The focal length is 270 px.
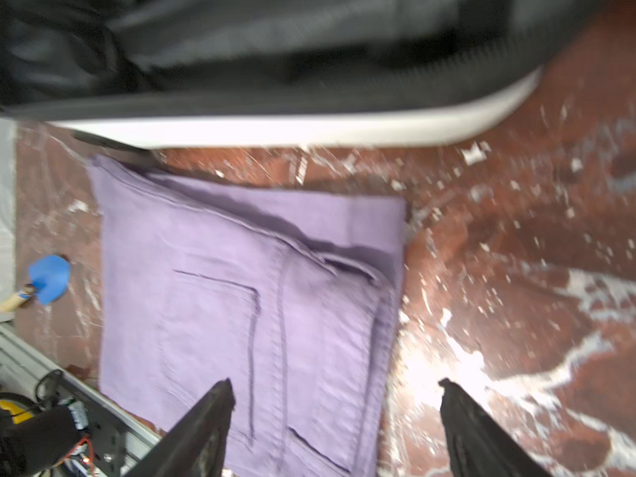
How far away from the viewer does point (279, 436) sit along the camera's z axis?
8.10 inches

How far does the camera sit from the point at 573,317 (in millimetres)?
144

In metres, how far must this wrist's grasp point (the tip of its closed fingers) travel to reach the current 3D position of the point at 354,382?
0.082

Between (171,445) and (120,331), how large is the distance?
12.84 inches

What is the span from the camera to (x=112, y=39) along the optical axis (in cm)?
25.6

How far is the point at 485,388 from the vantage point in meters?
0.165

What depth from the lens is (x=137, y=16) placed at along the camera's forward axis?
0.840 feet

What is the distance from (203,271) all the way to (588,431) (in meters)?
0.281

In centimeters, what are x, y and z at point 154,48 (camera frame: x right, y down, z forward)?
(-14.3, -15.6, 24.6)

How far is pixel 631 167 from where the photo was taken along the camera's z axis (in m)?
0.132

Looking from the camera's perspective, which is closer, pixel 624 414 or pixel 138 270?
pixel 624 414

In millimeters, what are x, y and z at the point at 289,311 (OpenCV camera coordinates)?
(-19, 47, 186)

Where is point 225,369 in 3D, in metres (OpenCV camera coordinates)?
(-0.077, 0.105, 0.233)

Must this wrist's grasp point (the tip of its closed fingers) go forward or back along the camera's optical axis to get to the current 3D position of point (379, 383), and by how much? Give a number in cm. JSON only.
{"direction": "forward", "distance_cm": 7.7}

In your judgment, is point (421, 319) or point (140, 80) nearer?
point (421, 319)

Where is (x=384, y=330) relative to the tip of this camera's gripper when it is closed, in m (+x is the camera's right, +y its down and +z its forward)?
(0.039, 0.005, 0.078)

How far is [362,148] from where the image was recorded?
0.200 metres

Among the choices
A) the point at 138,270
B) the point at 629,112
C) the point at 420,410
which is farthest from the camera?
the point at 138,270

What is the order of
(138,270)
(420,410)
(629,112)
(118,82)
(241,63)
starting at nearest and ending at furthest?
(629,112)
(420,410)
(241,63)
(118,82)
(138,270)

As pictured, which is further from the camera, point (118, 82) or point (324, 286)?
point (118, 82)

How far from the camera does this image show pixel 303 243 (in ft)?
0.659

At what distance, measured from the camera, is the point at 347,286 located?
0.162 metres

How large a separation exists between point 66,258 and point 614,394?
60.5cm

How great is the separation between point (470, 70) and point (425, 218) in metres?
0.115

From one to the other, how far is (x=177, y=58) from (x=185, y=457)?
275 millimetres

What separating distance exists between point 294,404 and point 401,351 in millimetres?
86

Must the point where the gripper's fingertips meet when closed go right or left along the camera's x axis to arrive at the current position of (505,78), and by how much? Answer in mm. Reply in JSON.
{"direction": "right", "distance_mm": 50}
